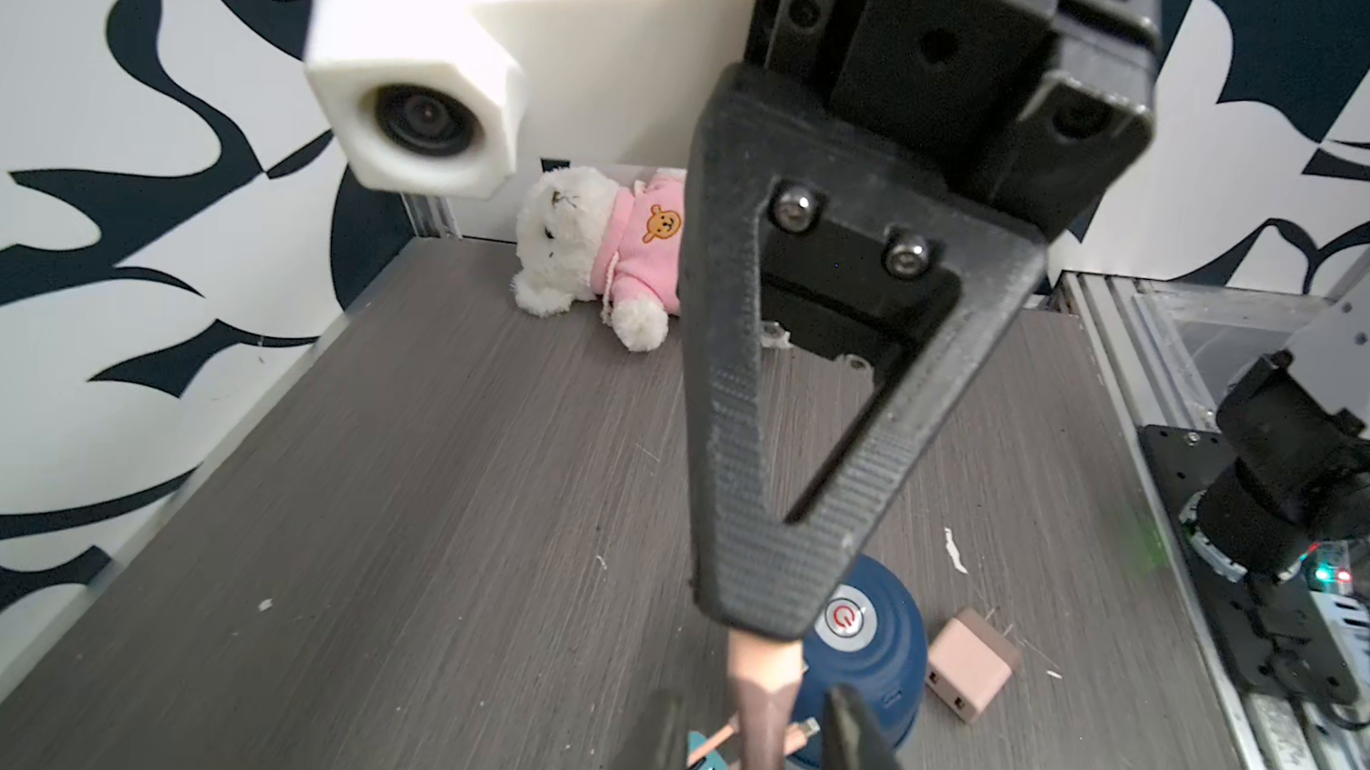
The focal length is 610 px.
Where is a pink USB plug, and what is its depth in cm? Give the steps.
Pixel: (973, 657)
Opposite edges: (940, 695), (996, 631)
Size in the image = √((996 - 940)² + (695 - 631)²) = 85 px
True size ≈ 5.0 cm
Distance = focal length · true size / size in the image = 610 · 5.0 / 85 = 35.9 cm
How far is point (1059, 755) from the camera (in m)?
0.349
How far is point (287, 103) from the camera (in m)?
0.543
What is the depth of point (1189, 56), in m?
0.532
